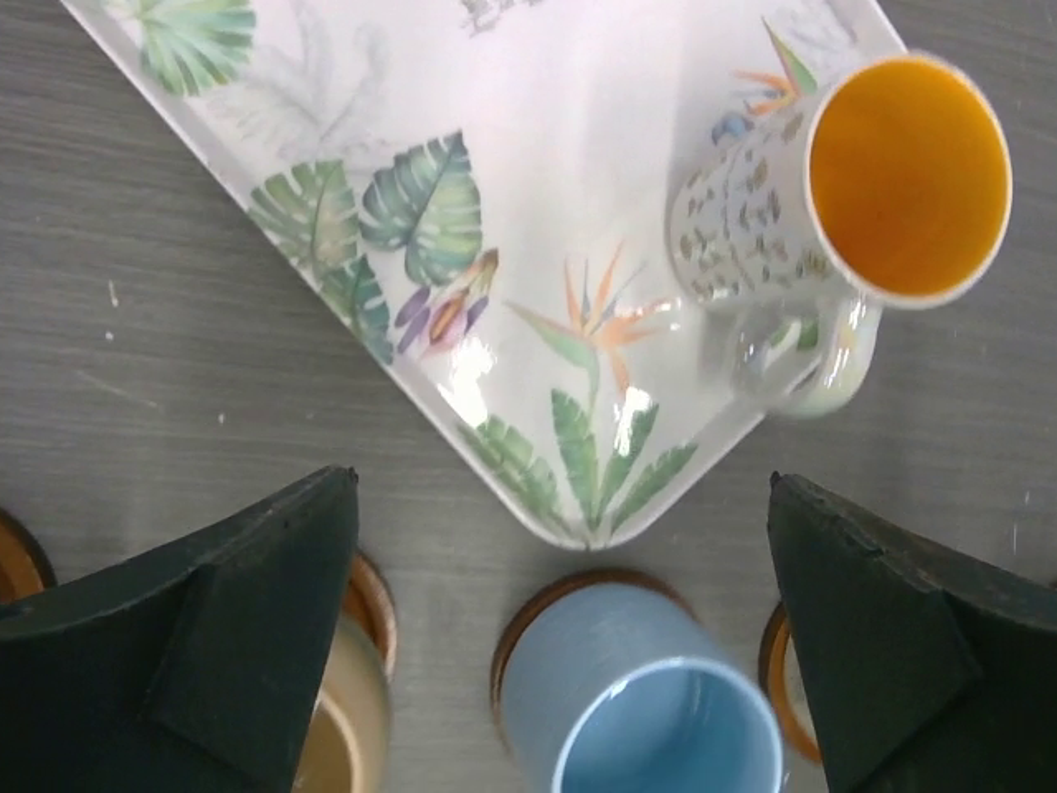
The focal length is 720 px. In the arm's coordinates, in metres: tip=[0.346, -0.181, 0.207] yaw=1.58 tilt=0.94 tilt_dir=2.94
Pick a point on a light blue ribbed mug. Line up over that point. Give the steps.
Light blue ribbed mug: pixel (628, 706)
Where the gripper would land: (462, 455)
Offset right in the picture ≈ 0.081 m
Offset up in the picture ≈ -0.123 m
Picture right, in the arm's axes = (cos(yaw), sin(yaw)) = (cos(1.58), sin(1.58)) = (-0.009, 1.000)
Picture up, in the arm's axes = (-sin(yaw), cos(yaw)) = (-1.000, -0.009)
Move = offset right * picture right + offset up * picture up = 0.081 * (-0.009, 1.000) + (-0.123) * (-1.000, -0.009) = (0.122, 0.082) m
Target = tip + move = (0.346, -0.181) + (0.122, 0.082) = (0.468, -0.099) m
Distance to move = sqrt(0.122^2 + 0.082^2) = 0.147 m
Lined up to begin with (within 0.02 m)? 0.147 >= 0.02, so no
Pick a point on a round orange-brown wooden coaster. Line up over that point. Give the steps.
Round orange-brown wooden coaster: pixel (780, 676)
Where the gripper would land: (462, 455)
Offset right in the picture ≈ 0.167 m
Offset up in the picture ≈ -0.119 m
Picture right, in the arm's axes = (cos(yaw), sin(yaw)) = (cos(1.58), sin(1.58)) = (-0.009, 1.000)
Picture up, in the arm's axes = (-sin(yaw), cos(yaw)) = (-1.000, -0.009)
Move = offset right * picture right + offset up * picture up = 0.167 * (-0.009, 1.000) + (-0.119) * (-1.000, -0.009) = (0.117, 0.168) m
Target = tip + move = (0.346, -0.181) + (0.117, 0.168) = (0.463, -0.013) m
Distance to move = sqrt(0.117^2 + 0.168^2) = 0.205 m
Lined up to begin with (within 0.02 m)? 0.205 >= 0.02, so no
